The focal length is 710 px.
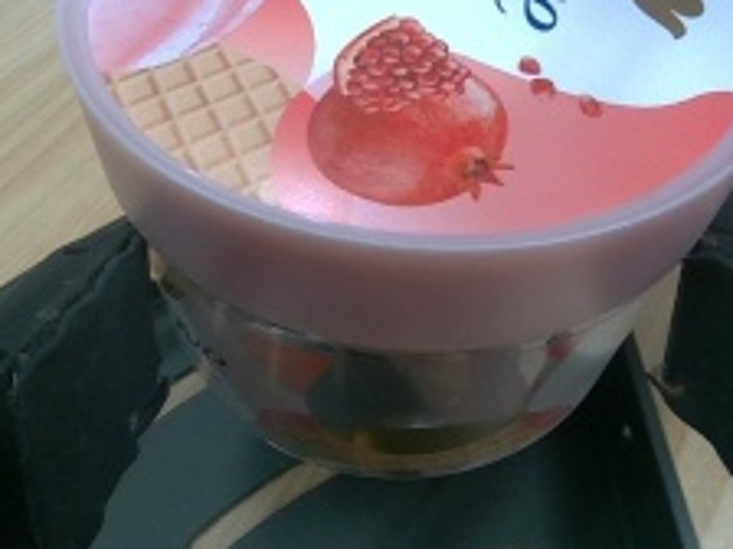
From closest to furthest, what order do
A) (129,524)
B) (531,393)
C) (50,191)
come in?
(531,393) → (129,524) → (50,191)

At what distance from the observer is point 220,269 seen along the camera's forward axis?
0.071 m

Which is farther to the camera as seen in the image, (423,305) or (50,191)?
(50,191)

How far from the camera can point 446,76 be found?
0.073 m

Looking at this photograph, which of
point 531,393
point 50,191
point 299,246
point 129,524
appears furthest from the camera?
point 50,191

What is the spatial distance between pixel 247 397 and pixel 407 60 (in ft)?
0.157

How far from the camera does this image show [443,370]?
75 millimetres

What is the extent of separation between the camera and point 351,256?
61 millimetres

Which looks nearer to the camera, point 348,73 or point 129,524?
point 348,73

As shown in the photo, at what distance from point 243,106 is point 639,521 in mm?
136

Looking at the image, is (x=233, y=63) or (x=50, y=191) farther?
(x=50, y=191)

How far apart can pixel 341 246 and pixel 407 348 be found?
1.6 cm

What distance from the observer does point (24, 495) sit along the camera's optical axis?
0.066 metres

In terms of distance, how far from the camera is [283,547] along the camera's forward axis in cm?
17.1

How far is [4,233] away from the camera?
234 mm

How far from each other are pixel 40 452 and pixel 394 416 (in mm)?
38

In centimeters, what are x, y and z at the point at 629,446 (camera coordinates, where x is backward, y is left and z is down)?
(-15.9, -5.8, 3.8)

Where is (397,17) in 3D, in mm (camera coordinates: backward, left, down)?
(-77, -3, -28)

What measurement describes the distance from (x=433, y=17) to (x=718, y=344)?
0.052 m

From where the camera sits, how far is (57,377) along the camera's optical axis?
0.070m

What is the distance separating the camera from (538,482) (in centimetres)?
17.6

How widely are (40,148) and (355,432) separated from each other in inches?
8.46

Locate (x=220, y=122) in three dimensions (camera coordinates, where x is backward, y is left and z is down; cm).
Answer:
(-7.0, 1.5, -1.5)
